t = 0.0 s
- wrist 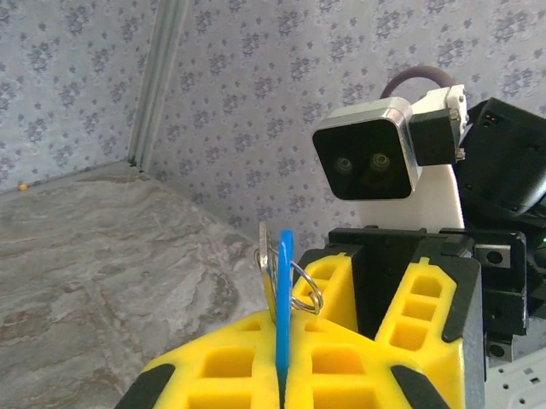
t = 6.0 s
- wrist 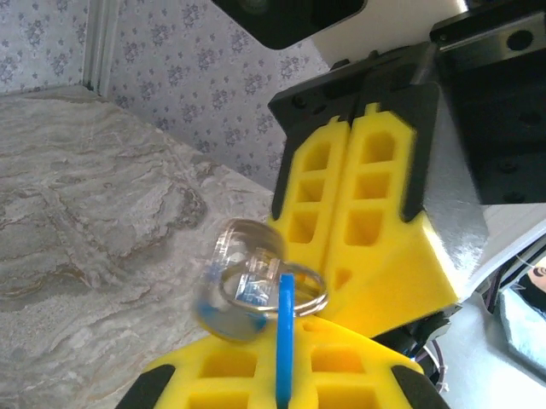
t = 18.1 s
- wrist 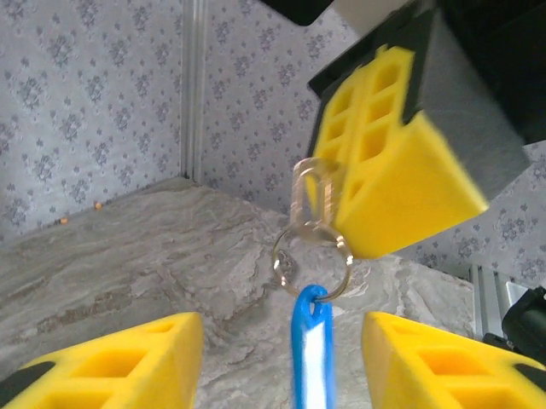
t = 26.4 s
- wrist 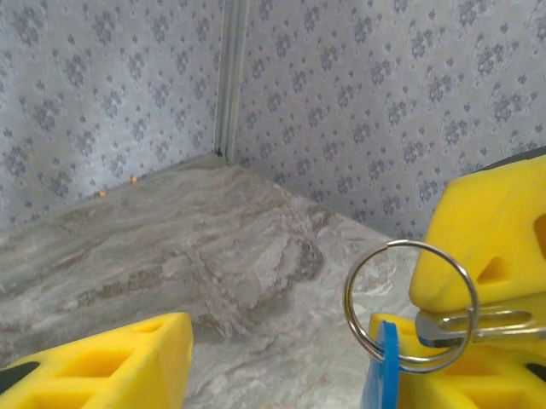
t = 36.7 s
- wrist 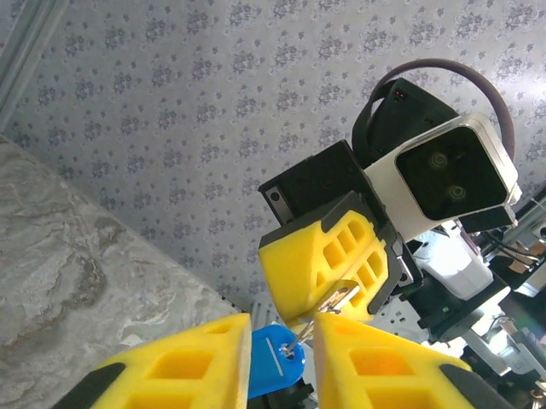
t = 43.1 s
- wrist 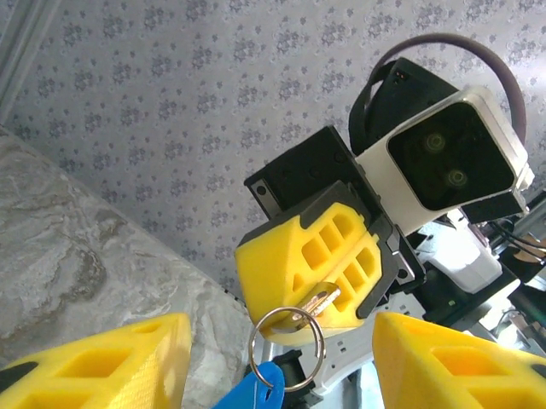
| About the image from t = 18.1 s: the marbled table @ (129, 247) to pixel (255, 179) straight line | 14.9 in |
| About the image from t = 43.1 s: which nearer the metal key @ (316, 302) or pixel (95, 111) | The metal key @ (316, 302) |
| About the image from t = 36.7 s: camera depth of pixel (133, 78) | 27.4 in |
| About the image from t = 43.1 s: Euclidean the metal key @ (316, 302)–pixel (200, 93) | 25.8 in |
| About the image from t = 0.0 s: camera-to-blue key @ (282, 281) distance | 2.8 in |
